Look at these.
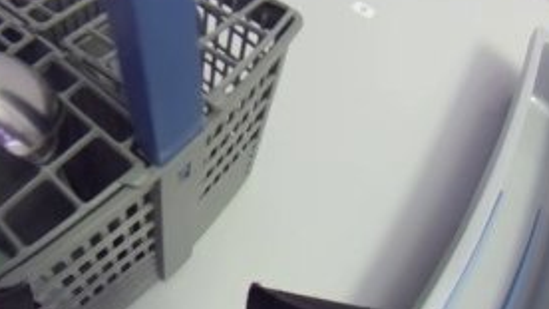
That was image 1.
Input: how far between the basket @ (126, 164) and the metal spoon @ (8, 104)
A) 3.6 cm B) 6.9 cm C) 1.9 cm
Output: A
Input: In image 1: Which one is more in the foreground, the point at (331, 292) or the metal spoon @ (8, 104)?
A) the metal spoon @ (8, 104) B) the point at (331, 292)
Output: A
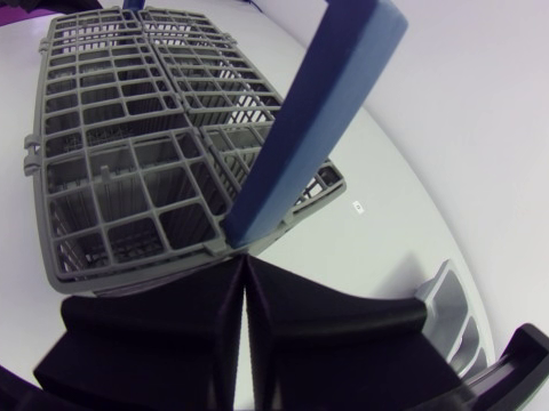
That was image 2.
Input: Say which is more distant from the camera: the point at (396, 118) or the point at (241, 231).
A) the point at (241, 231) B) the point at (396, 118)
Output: B
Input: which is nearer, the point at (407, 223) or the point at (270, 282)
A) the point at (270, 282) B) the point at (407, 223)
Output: A
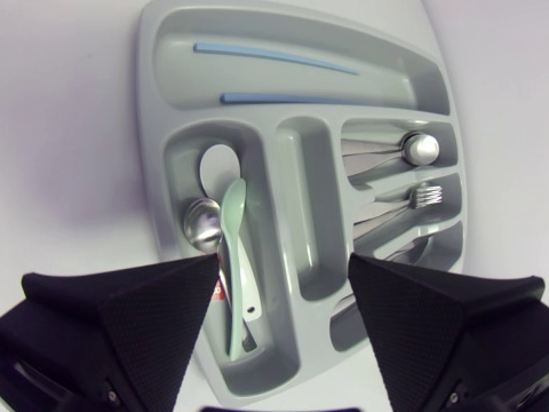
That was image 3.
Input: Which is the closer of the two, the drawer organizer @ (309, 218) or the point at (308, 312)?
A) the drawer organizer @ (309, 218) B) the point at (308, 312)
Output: B
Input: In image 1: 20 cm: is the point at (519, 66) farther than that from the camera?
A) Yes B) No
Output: A
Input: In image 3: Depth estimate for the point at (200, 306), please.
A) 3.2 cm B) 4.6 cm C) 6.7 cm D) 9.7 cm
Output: D
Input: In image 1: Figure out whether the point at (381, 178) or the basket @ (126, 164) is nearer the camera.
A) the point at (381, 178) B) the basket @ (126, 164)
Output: B
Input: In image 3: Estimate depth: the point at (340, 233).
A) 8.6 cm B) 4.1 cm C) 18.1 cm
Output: C
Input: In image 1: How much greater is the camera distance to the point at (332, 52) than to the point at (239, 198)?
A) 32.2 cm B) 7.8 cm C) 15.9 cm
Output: B
